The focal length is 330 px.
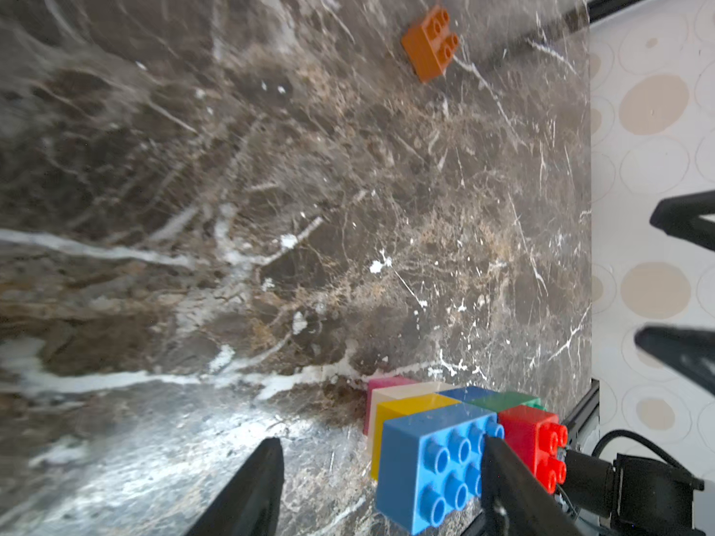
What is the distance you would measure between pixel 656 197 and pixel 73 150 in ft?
2.702

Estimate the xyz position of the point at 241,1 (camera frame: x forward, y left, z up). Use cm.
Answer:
(15.3, 5.2, 11.3)

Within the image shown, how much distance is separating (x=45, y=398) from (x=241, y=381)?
63 mm

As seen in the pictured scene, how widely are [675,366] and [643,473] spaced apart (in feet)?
1.126

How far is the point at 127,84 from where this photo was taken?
12.4cm

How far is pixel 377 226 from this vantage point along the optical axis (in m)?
0.210

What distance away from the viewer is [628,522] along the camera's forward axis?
1.088 ft

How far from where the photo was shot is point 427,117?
0.815 feet

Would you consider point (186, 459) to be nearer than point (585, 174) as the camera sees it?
Yes

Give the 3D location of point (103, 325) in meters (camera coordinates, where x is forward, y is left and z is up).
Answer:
(0.118, 0.087, -0.019)

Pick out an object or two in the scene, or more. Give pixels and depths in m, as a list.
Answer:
- lone orange brick [432,43]: 0.221 m

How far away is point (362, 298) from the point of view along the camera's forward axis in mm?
200

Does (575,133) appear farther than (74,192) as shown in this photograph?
Yes

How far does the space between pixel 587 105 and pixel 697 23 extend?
0.702 ft

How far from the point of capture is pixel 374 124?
21.0 centimetres

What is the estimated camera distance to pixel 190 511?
0.135 meters

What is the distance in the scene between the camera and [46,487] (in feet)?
0.356

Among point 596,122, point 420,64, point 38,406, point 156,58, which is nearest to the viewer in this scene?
point 38,406
